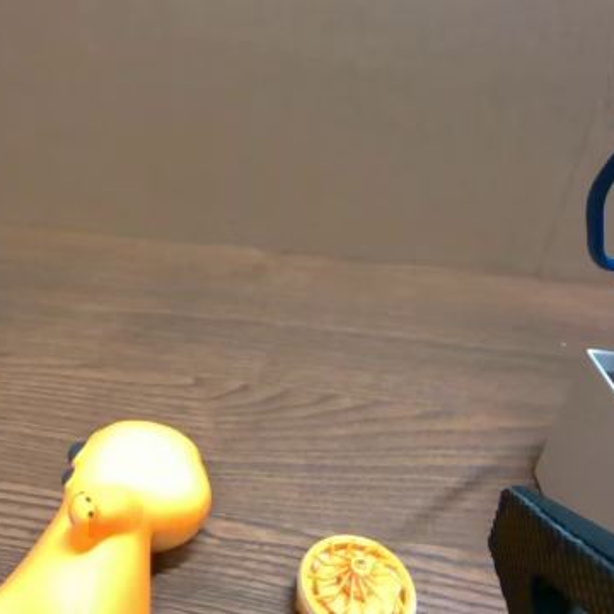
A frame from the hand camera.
Q: Which is the shorter reach from the fingertips, the orange toy at column 135, row 497 or the yellow disc?
A: orange toy
